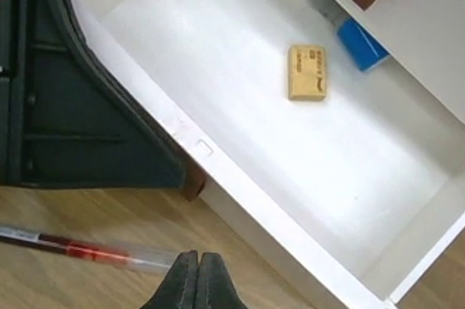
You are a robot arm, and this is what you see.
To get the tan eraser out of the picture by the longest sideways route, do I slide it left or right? left
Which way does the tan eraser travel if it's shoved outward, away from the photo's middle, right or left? right
